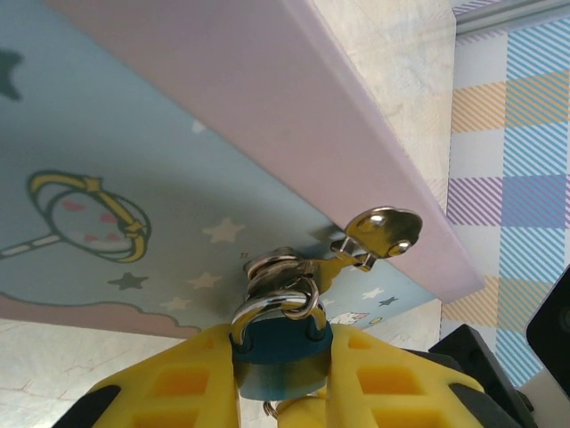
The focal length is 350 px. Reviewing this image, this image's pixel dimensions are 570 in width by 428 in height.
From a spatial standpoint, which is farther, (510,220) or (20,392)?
(510,220)

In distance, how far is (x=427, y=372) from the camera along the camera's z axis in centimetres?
6.7

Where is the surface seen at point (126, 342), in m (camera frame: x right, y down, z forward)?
(-0.069, 0.057, 0.155)

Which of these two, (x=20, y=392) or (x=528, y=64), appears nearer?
(x=20, y=392)

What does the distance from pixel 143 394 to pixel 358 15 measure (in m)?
0.354

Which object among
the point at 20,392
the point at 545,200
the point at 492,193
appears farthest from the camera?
the point at 492,193

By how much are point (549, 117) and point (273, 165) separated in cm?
70.7

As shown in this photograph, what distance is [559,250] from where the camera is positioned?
553 millimetres

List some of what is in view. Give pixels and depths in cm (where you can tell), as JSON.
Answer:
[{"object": "tin", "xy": [134, 178]}, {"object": "padlock", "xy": [283, 346], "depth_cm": 8.1}]

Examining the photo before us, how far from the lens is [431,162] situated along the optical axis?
520 mm

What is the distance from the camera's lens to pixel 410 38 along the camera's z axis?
43.6 cm

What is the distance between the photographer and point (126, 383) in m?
0.063

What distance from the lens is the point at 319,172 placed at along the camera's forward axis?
0.219ft

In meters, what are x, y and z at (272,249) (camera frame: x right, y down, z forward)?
(-0.002, 0.008, 0.083)

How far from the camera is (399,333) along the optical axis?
42.8 cm

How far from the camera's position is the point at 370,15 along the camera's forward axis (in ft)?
1.123

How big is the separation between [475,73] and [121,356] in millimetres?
748

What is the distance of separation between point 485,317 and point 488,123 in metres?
0.349
